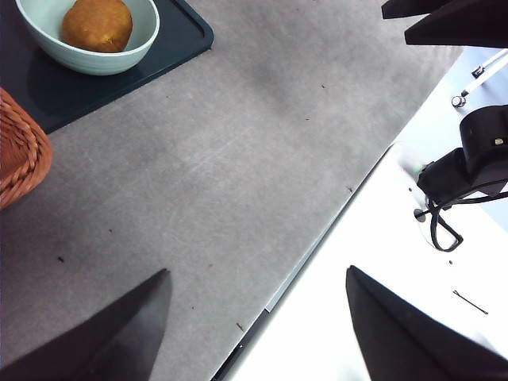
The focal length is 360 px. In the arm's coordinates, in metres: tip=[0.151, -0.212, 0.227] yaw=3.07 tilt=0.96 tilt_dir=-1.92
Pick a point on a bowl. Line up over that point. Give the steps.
Bowl: pixel (43, 15)
Going straight down, the gripper lands at: (167, 354)
Gap right in the image ≈ -0.163 m
Gap up in the image ≈ 0.286 m
Image right, in the arm's axes = (cos(yaw), sin(yaw)) = (cos(3.07), sin(3.07)) = (-0.997, 0.072)
Image up, in the arm's axes = (-sin(yaw), cos(yaw)) = (-0.072, -0.997)
Move = gap right × image right + gap up × image up = -0.163 × (-0.997, 0.072) + 0.286 × (-0.072, -0.997) = (0.142, -0.297) m
New position = tip + move = (0.151, -0.212) + (0.142, -0.297) = (0.293, -0.509) m
Distance to move = √(0.142² + (-0.297)²) = 0.329 m
Lined up before the move (within 0.02 m)? 0.329 ≥ 0.02, so no
